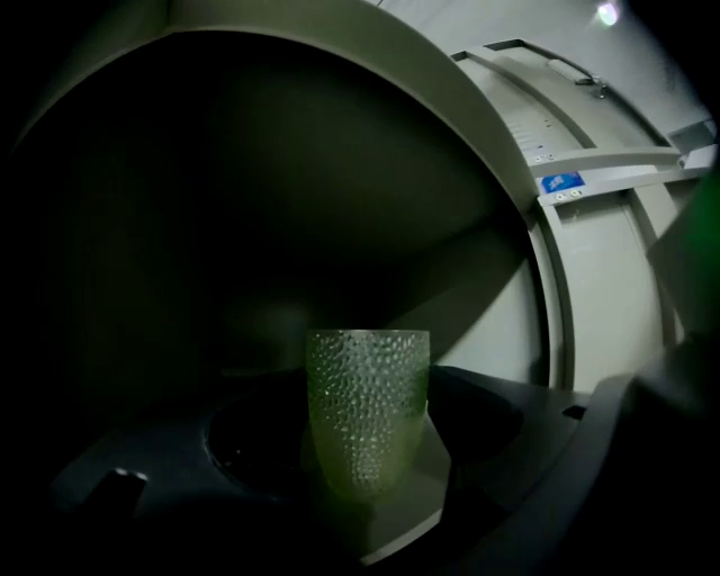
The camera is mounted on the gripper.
In camera coordinates, the point at 365,376 has a depth of 74 mm.
Measured from the camera, the farther of the point at 453,342 and the upright green dimpled cup located at 368,381 is the point at 453,342.
Along the camera's viewing axis, the point at 479,262 is 188 mm out.
By my estimate, the point at 336,357 is 76 mm from the camera.
The estimated depth of the point at 457,237 from the camera is 221 mm.
Going straight from the point at 367,398 to the upright green dimpled cup located at 368,381 covers 10 mm.
